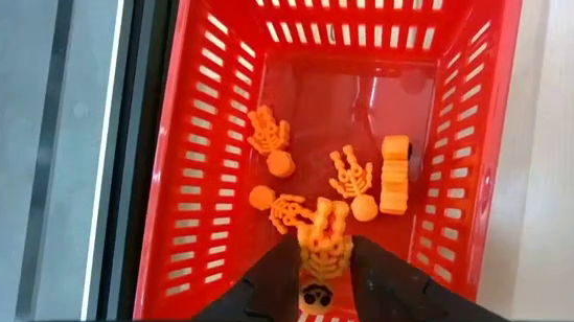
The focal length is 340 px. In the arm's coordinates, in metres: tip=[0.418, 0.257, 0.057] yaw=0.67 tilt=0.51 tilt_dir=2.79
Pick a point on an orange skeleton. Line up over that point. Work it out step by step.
Orange skeleton: pixel (322, 251)
Spot straight below the gripper: (326, 250)
Offset right in the image ≈ 0.001 m
Offset up in the image ≈ 0.000 m
Image right, in the arm's axes = (cos(yaw), sin(yaw)) = (cos(0.67), sin(0.67)) = (0.784, 0.621)
Image up, in the arm's axes = (-sin(yaw), cos(yaw)) = (-0.621, 0.784)
Move = offset right · image right + offset up · image up = 0.001 · (0.784, 0.621) + 0.000 · (-0.621, 0.784) = (0.001, 0.001) m
Target = tip + move = (0.418, 0.257) + (0.001, 0.001) = (0.419, 0.258) m
Length of the move = √(0.001² + 0.001²) = 0.001 m
Lined up to begin with (within 0.02 m)? 0.001 < 0.02, so yes
